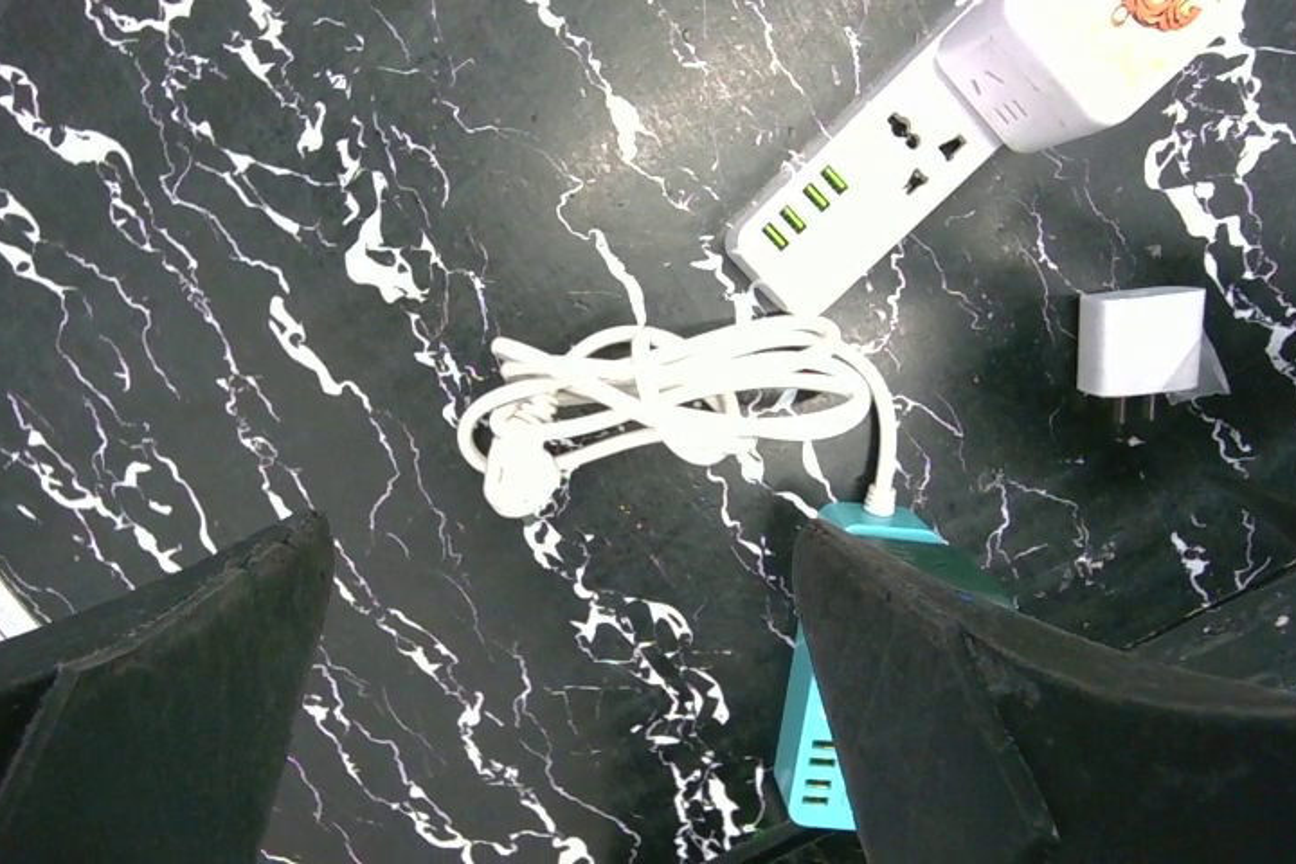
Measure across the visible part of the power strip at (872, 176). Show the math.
Physical size ≈ 10.4 cm
Endpoints: (756, 285), (959, 96)
Size in the image = √((959 − 756)² + (285 − 96)²) = 277 px
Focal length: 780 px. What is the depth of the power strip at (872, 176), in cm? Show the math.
Distance = focal length × physical size / size in the image = 780 × 10.4 / 277 = 29.3 cm
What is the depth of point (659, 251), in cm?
34.7
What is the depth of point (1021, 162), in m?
0.333
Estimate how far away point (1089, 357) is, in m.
0.336
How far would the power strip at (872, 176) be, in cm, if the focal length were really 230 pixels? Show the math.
Distance = focal length × physical size / size in the image = 230 × 10.4 / 277 = 8.6 cm
